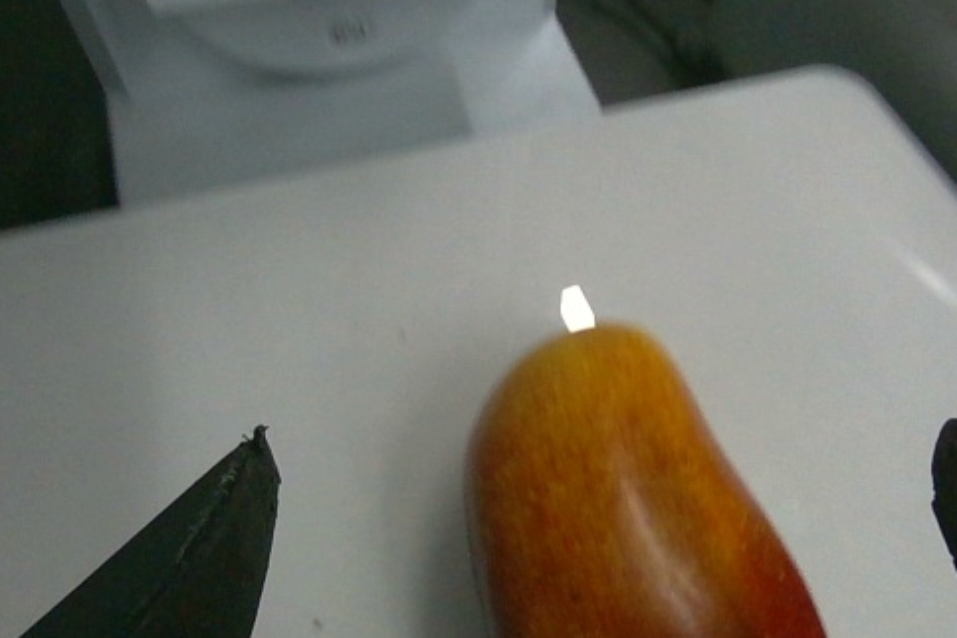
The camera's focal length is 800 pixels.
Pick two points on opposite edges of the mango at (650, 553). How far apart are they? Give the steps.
True size ~ 5.5 cm
Endpoints: (489, 595), (769, 523)
Apparent size = sqrt((769 - 489)**2 + (595 - 523)**2) = 289 px
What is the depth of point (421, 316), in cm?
22.7
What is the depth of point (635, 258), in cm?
24.6
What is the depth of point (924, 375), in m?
0.232
